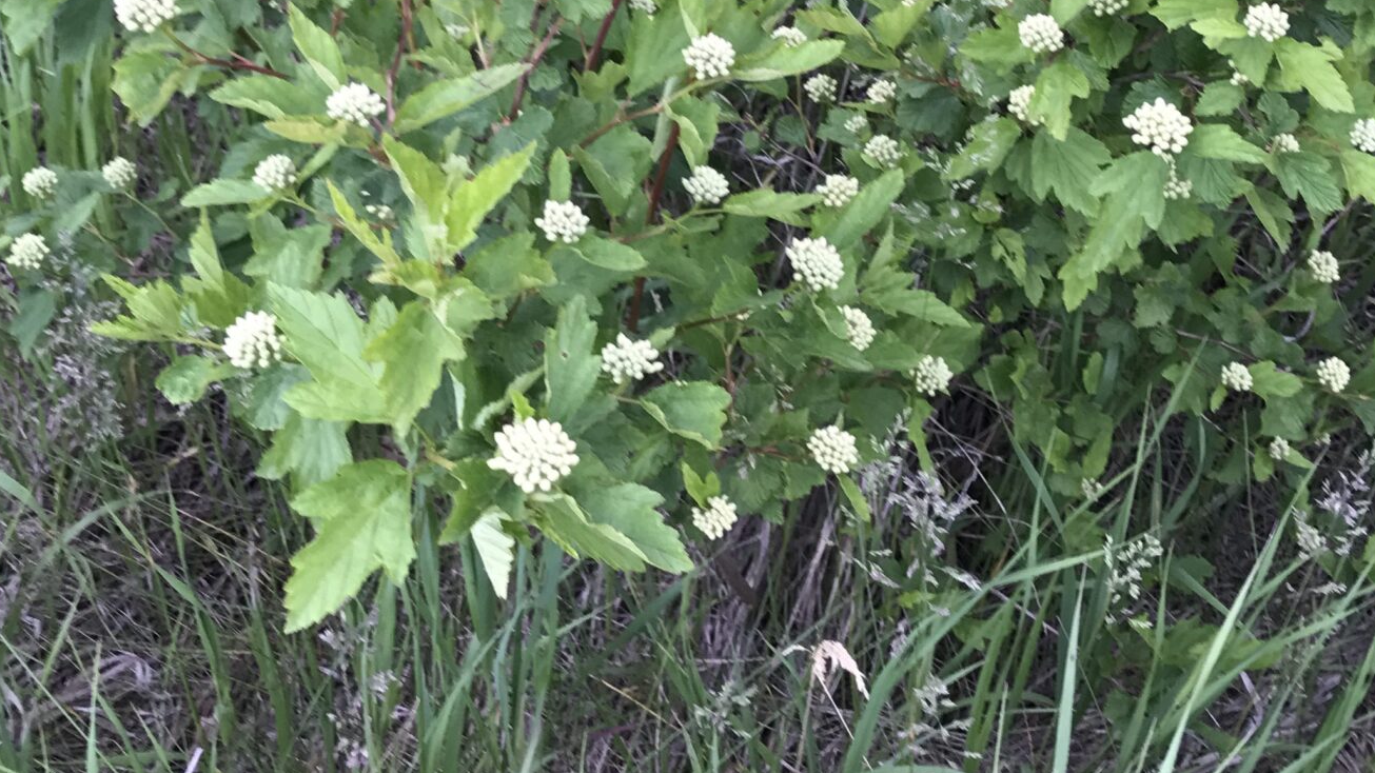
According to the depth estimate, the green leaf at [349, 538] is six hundred sixty-one millimetres from the camera.
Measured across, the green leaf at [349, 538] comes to forty-four millimetres.
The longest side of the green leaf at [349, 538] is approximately sixty-six millimetres.
